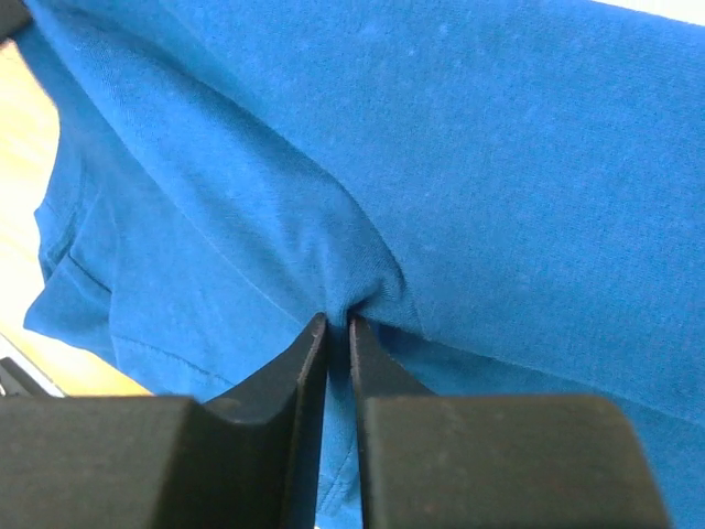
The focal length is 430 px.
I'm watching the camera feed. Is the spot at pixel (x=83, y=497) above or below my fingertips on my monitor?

below

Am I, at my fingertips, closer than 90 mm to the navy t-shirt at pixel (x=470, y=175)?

yes

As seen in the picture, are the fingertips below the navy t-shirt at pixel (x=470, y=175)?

yes

